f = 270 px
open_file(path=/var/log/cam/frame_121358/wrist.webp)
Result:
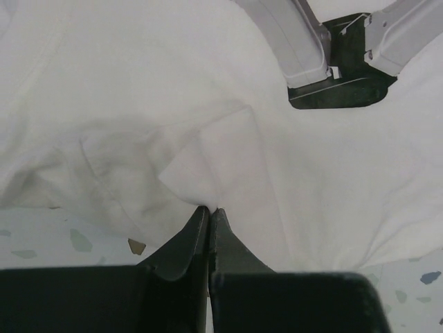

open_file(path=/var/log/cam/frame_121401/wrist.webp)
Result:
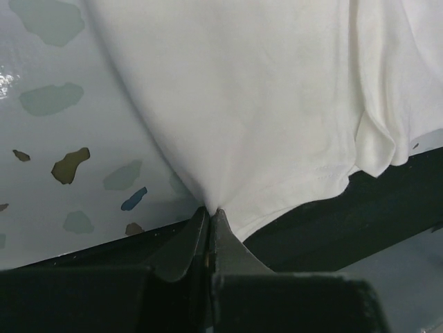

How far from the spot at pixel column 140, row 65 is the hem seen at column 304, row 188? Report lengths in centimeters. 11.6 centimeters
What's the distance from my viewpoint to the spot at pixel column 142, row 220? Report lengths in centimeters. 14.4 centimeters
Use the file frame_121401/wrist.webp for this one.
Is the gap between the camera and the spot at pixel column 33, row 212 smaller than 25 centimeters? Yes
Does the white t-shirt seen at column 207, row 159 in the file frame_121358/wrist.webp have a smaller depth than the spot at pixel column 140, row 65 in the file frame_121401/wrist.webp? No
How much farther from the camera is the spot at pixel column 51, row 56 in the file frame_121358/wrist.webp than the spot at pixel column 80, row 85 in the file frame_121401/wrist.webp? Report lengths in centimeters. 5.8 centimeters
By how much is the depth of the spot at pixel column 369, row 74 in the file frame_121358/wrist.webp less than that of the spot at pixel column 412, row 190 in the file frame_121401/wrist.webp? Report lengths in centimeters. 6.6 centimeters
